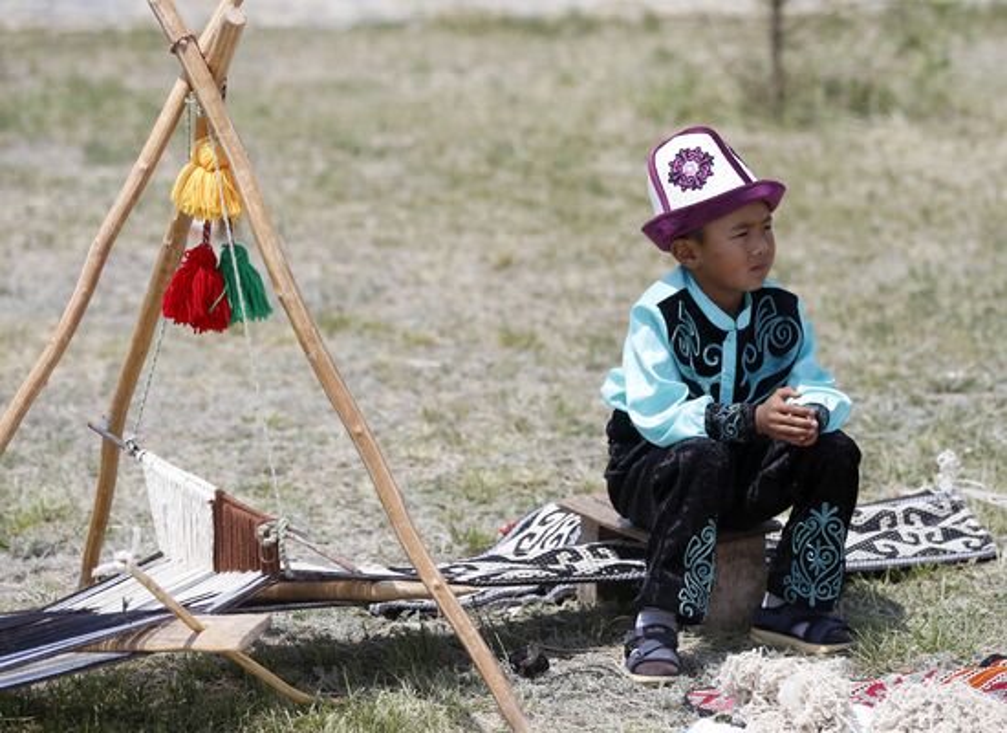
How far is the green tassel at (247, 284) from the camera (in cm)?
800.8
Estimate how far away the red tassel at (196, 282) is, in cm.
798.4
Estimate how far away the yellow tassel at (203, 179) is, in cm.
769.5
